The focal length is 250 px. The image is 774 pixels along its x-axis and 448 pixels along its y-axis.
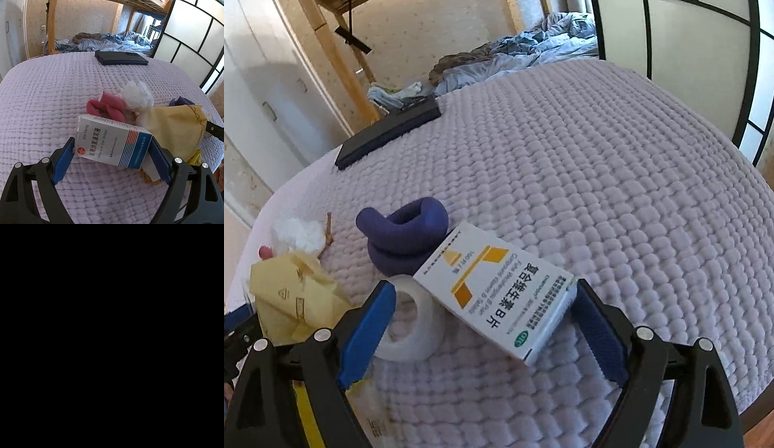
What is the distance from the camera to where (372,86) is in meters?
1.61

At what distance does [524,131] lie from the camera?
209mm

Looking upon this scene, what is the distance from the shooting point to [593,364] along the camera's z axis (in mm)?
92

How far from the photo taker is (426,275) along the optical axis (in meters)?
0.10

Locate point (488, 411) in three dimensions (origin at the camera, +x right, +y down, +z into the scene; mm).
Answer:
(-3, 86, 90)

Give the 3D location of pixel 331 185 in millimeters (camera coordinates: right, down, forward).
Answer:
(-211, -49, 258)

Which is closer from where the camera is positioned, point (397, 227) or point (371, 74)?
point (397, 227)

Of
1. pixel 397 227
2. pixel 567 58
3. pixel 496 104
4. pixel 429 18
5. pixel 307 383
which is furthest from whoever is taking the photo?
pixel 429 18

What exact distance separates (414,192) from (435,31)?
2.54 meters

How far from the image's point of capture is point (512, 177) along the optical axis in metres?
0.18

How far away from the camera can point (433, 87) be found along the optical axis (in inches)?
58.33

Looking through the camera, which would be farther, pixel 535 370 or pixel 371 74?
pixel 371 74

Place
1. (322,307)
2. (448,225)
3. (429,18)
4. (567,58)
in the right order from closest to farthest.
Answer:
(322,307)
(448,225)
(567,58)
(429,18)

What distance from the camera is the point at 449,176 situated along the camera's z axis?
0.20 m

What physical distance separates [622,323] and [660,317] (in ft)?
0.13

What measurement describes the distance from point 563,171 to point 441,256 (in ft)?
0.34

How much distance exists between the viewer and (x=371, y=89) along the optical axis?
1.44 meters

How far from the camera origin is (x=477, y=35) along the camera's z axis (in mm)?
2027

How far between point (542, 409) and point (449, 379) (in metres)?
0.05

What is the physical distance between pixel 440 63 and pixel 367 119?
111.1 cm

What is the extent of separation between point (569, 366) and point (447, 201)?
136 millimetres

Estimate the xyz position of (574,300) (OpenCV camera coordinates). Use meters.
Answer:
(0.034, 0.034, 0.103)
